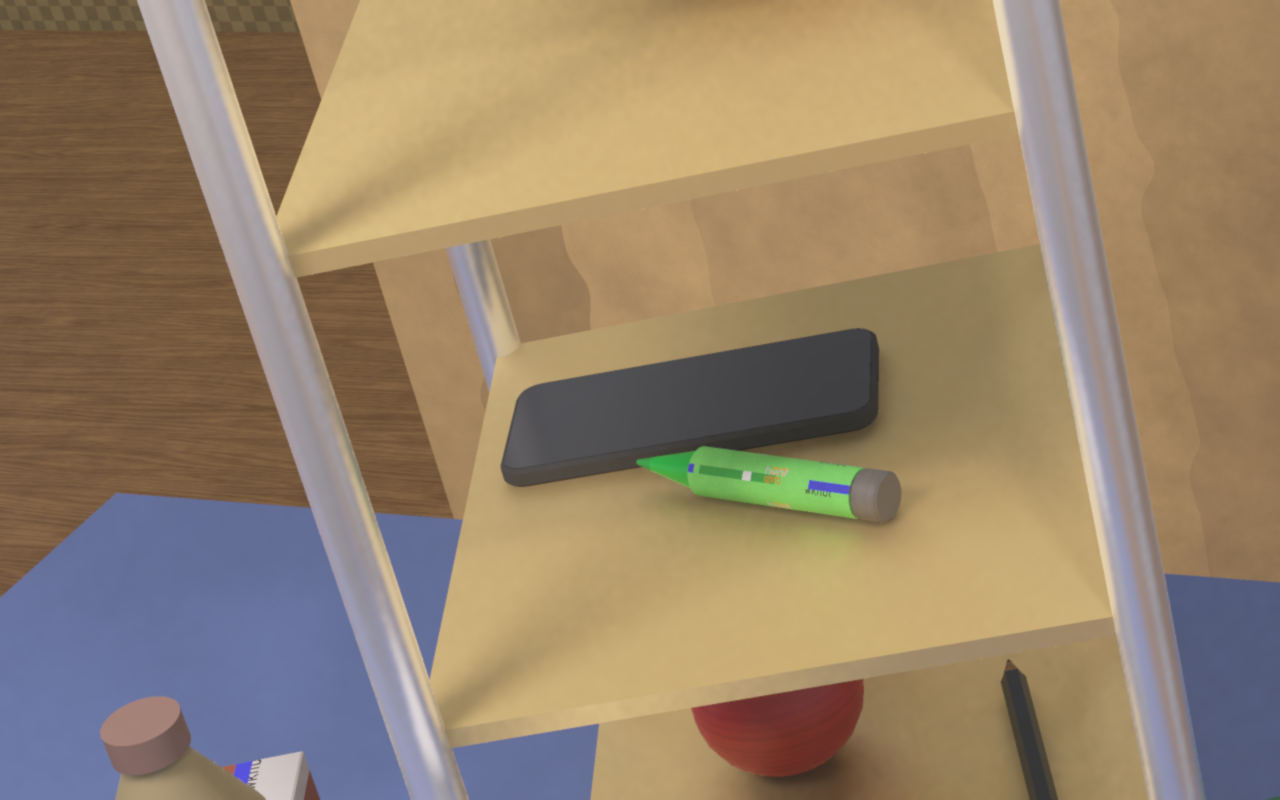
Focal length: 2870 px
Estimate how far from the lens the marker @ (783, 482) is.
About 102.3 cm from the camera.
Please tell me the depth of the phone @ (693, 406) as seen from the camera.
Close to 110.2 cm.
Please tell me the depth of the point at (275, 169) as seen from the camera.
The point at (275, 169) sits about 459.7 cm away.
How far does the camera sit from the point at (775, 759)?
The depth is 117.4 cm.
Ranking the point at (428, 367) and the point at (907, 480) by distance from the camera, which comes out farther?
Farther: the point at (428, 367)
